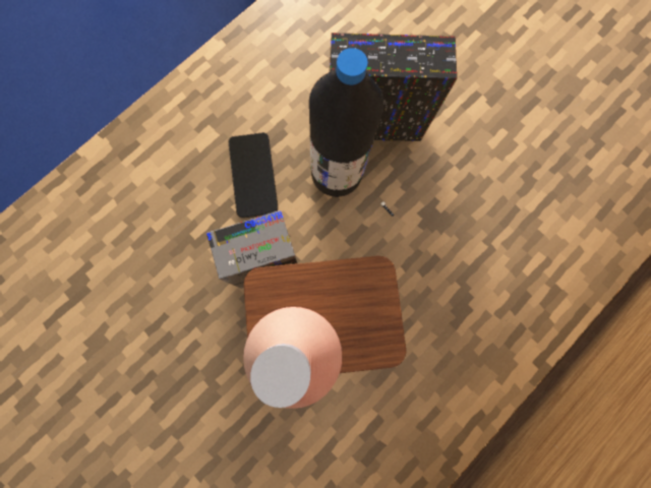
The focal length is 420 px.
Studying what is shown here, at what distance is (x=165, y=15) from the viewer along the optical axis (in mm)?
1730

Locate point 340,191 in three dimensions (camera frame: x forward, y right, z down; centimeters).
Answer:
(67.9, 2.4, -8.5)

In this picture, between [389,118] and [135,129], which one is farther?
[135,129]

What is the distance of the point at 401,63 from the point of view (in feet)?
1.776

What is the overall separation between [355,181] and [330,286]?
206 millimetres

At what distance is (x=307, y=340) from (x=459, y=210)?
1.647 feet

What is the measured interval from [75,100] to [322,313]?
1642 millimetres

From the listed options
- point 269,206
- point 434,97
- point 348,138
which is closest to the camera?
point 348,138

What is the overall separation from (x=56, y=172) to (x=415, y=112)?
598mm

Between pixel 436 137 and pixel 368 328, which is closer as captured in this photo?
pixel 368 328

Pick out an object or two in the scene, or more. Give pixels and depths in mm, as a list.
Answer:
- bottle (343, 124): 465 mm
- box (250, 247): 529 mm

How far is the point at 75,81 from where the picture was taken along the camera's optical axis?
1668 millimetres

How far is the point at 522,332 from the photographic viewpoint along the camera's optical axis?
67.4cm

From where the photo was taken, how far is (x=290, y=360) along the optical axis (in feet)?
0.696

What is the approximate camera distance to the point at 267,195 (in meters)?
0.697

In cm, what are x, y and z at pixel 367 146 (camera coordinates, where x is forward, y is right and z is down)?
(53.4, 5.4, -12.4)

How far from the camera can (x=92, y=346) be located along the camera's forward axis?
656mm

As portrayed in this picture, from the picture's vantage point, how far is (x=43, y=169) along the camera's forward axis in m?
1.600
